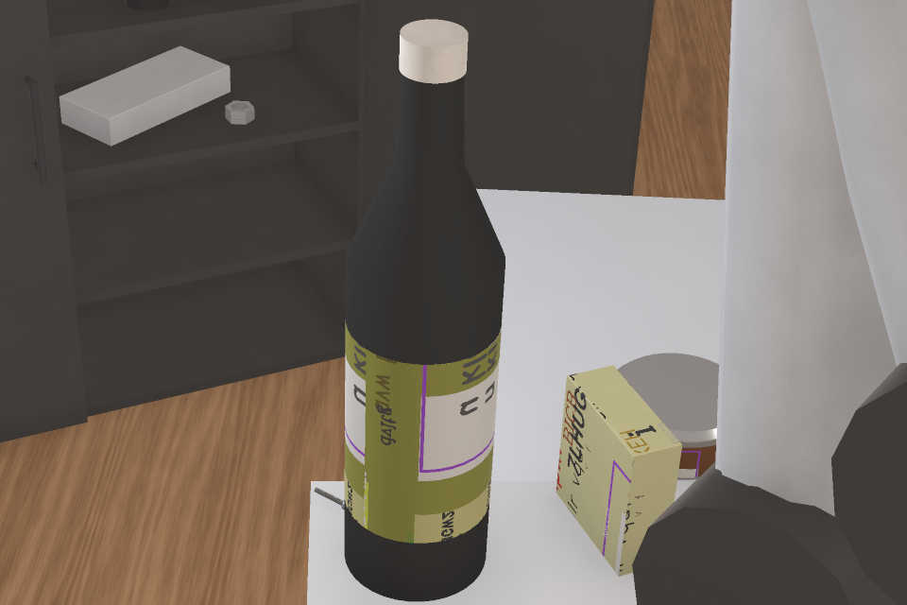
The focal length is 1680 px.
<question>Is the box seen at column 614, row 463 further back in the scene than pixel column 324, row 370? Write 1 for yes and 0 for no.</question>
<answer>0</answer>
<question>The bottle seen at column 422, row 344 and pixel column 400, row 12: which is further from the camera?</question>
<answer>Pixel column 400, row 12.</answer>
<question>How far apart are the bottle seen at column 422, row 344 and the box seen at column 614, row 463 in real space, point to point (mm)?</question>
<answer>Approximately 146 millimeters.</answer>
<question>What's the z-distance of pixel column 609, row 509 from the camera (mm)?</question>
<answer>Approximately 882 millimeters.</answer>
<question>Guess how far pixel column 651, row 414 is from the lens. (in mm)</question>
<answer>Approximately 873 millimeters.</answer>
<question>How far off is pixel column 417, row 596 from whoever took this picture (mm)?</question>
<answer>Approximately 865 millimeters.</answer>
